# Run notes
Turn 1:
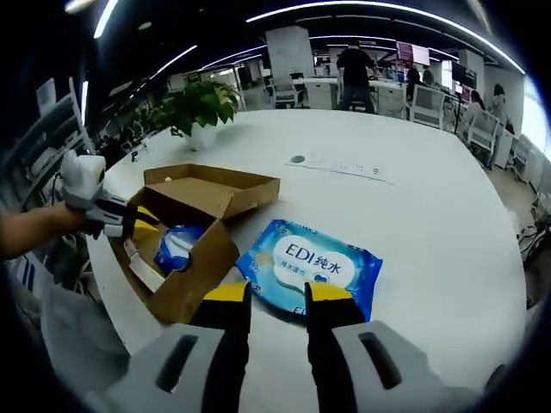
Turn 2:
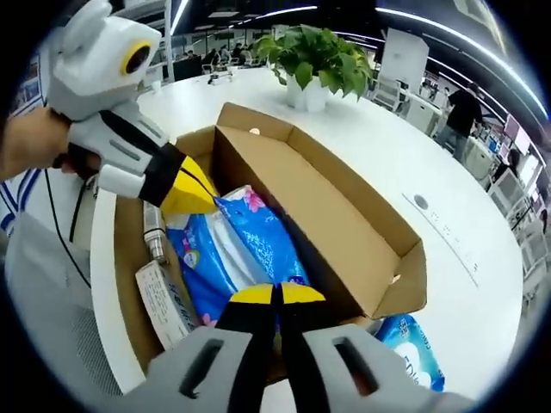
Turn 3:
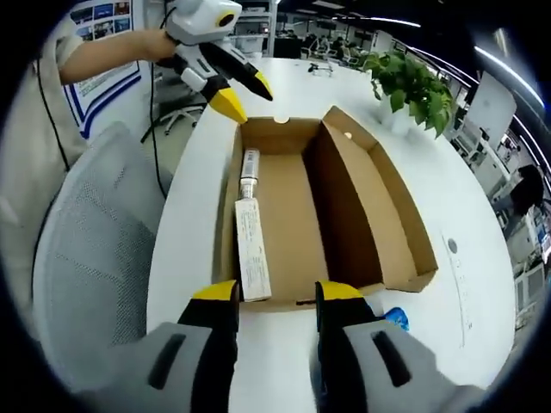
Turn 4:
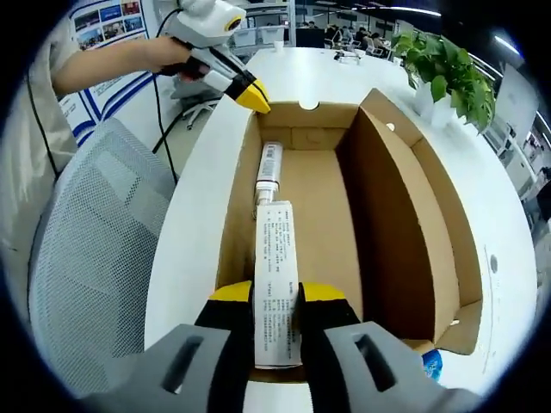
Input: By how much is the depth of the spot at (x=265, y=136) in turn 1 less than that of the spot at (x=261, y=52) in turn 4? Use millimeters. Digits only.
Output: 281
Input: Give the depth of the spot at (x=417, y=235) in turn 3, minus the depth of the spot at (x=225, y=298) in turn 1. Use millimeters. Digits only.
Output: 154
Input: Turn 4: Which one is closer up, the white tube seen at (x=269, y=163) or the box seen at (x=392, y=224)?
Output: box
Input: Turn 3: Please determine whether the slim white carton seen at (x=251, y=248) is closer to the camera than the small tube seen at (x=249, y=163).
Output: yes
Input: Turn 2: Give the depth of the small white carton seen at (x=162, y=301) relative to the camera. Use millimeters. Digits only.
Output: 109
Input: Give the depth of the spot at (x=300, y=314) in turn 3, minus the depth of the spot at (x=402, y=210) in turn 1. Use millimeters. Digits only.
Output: -93
